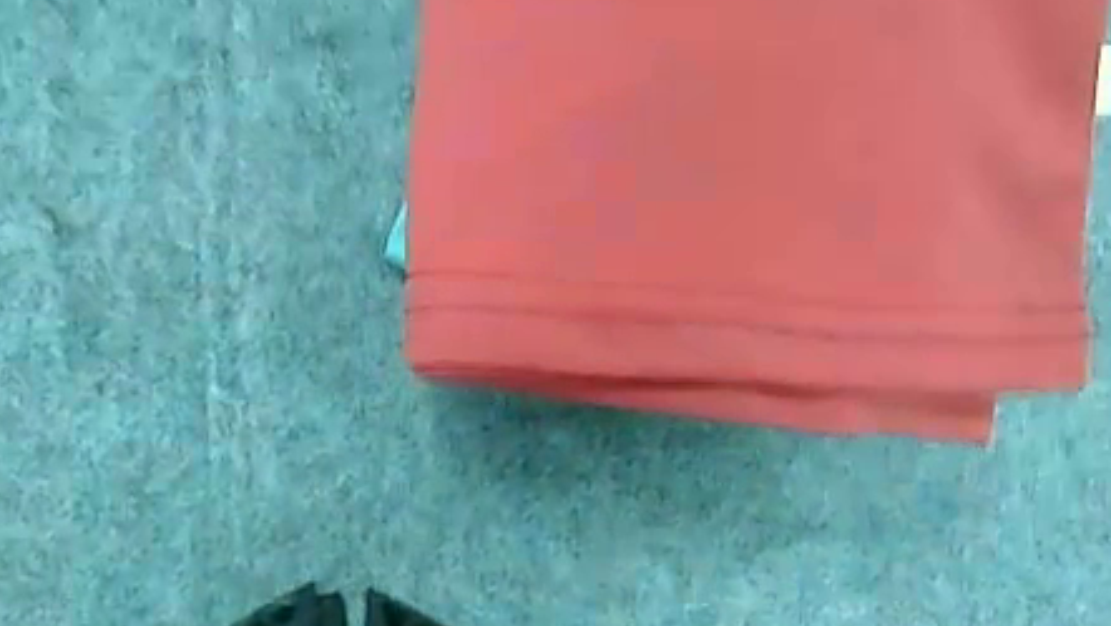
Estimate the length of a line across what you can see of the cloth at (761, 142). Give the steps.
True span ≈ 14.7 cm
Edges: (413, 120), (1090, 163)
Span in pixels = sqrt((1090 - 413)^2 + (163 - 120)^2) = 678 px
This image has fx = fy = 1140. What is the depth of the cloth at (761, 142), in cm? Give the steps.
Depth = focal length * true span / span in pixels = 1140 * 14.7 / 678 = 24.7 cm
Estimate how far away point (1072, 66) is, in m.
0.242
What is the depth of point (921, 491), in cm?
34.1
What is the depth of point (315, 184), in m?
0.266
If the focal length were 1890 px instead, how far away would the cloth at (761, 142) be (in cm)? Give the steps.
Depth = focal length * true span / span in pixels = 1890 * 14.7 / 678 = 41.0 cm
